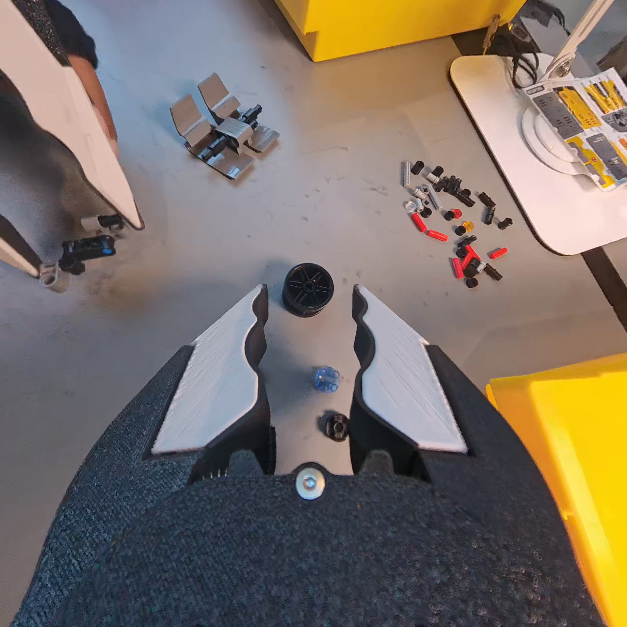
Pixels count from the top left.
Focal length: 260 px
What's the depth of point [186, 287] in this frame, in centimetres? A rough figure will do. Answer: 16 centimetres.
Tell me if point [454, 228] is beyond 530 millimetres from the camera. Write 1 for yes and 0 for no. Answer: 0
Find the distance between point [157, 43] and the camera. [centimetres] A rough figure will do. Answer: Close to 21 centimetres.
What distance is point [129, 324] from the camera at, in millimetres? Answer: Looks like 153 millimetres.
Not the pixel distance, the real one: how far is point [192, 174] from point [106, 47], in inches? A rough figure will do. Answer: That's roughly 5 inches.
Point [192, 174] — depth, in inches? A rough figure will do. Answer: Around 7 inches.
